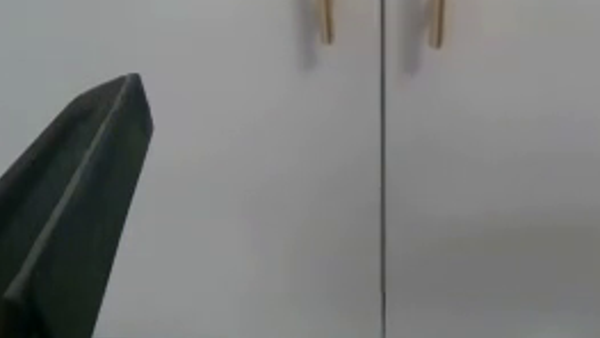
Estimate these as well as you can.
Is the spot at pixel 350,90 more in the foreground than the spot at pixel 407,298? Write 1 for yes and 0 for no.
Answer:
1
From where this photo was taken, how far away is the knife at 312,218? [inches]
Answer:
There isn't a knife in this view.
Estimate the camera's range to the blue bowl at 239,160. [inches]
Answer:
There isn't a blue bowl in this view.
